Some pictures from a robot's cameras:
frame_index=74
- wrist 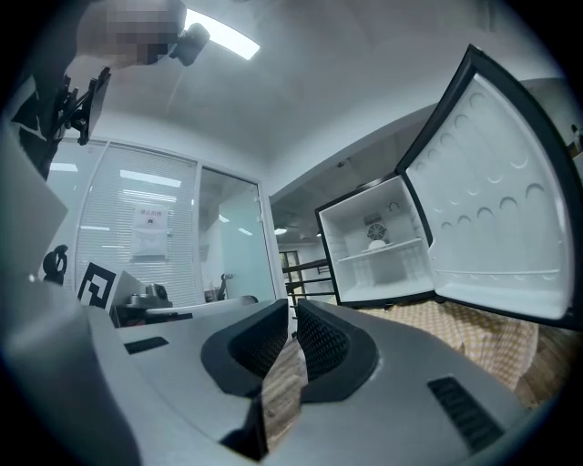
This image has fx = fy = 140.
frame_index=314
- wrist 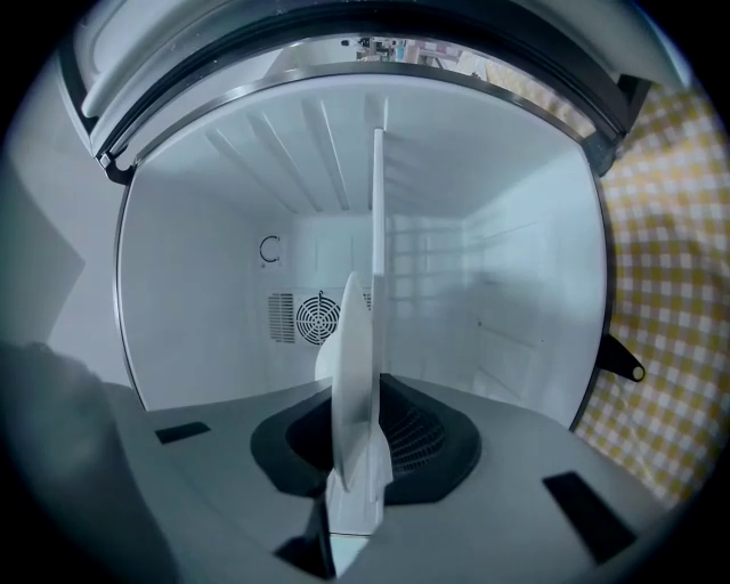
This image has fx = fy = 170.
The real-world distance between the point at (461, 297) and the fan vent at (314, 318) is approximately 0.24 meters.
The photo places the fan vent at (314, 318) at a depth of 0.27 meters.
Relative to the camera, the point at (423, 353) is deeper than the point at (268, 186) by 0.11 meters.
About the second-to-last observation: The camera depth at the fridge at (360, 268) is 0.68 meters.
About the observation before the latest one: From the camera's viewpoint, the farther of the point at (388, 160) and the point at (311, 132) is the point at (388, 160).
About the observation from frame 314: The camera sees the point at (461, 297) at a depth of 0.27 meters.
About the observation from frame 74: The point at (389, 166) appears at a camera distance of 2.65 meters.
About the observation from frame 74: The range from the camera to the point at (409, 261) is 0.52 meters.
